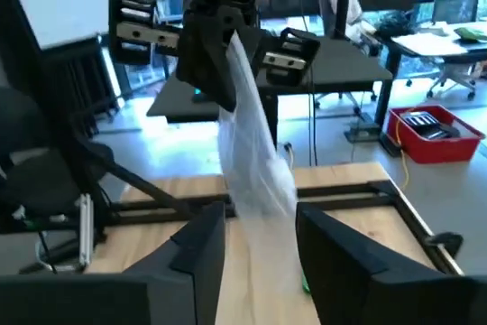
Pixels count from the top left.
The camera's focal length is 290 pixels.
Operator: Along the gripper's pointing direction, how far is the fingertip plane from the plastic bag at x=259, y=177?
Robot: I'd say 89 millimeters.
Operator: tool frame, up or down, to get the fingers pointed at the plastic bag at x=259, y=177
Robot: The gripper should go down.
